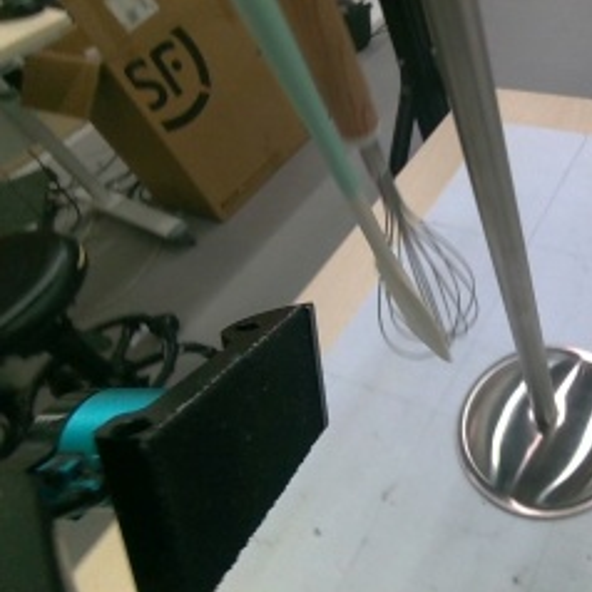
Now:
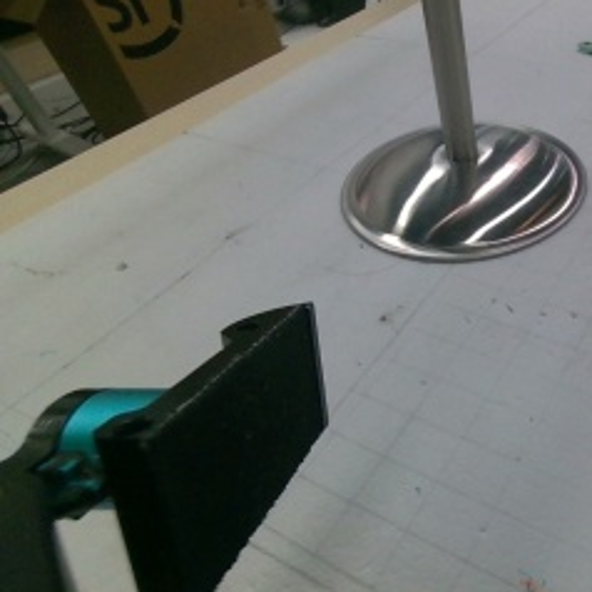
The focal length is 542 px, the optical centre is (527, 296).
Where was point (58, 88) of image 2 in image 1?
[93, 141]
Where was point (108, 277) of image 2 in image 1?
[310, 544]
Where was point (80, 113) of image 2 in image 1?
[121, 167]
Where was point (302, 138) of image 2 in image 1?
[409, 372]
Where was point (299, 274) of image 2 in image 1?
[446, 536]
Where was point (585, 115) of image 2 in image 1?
out of view
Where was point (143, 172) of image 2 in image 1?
hidden
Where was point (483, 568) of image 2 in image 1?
out of view
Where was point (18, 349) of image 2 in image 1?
out of view
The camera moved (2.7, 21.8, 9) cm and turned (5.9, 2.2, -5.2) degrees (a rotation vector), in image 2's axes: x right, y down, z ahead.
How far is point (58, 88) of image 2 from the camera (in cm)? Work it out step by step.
In image 1: (93, 141)
Lens distortion: small
With the camera's turn undone = (93, 141) rotated by (-5.9, -2.2, 5.2) degrees = (84, 157)
Shift in y = 157 - 88 = 69 px
Pixels from centre = 157 - 296 = -139 px
Depth = (focal length * move down - pixels from centre * move ahead) / shift = (542 * 21.8 - (-139) * 9) / 69 = (11815.6 - (-1251)) / 69 = 13066.6 / 69 = 189.4 cm
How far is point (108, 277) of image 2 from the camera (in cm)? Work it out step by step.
In image 1: (310, 544)
Lens distortion: too large to triangulate
Depth by eye ~ 28.1 cm
